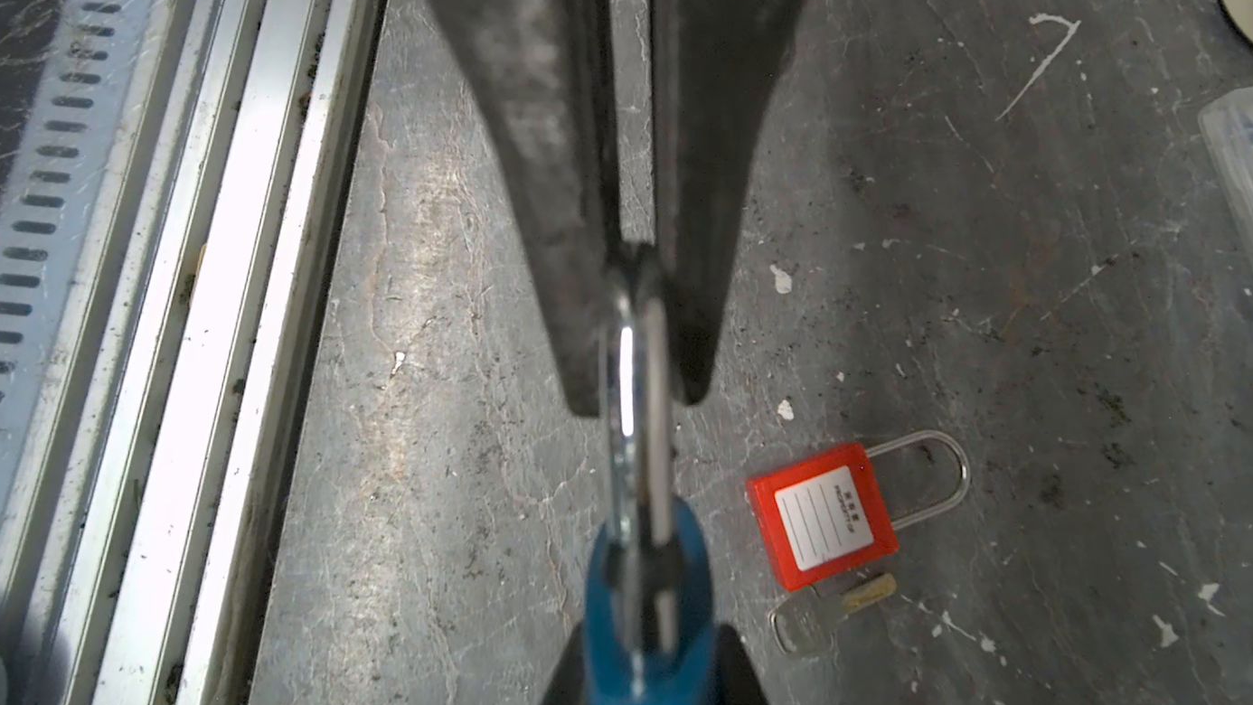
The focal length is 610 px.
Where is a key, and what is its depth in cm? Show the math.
Location: (809, 618)
Opposite edges: (775, 633), (894, 593)
Size in pixels = sqrt((894 - 775)**2 + (633 - 593)**2) = 126 px
True size ~ 5.0 cm
Distance from the camera = focal length * true size / size in pixels = 610 * 5.0 / 126 = 24.2 cm
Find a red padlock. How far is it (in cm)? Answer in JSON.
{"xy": [827, 524], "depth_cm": 22.8}
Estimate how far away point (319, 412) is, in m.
0.248
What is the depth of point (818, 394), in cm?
25.7
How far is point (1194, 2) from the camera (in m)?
0.303
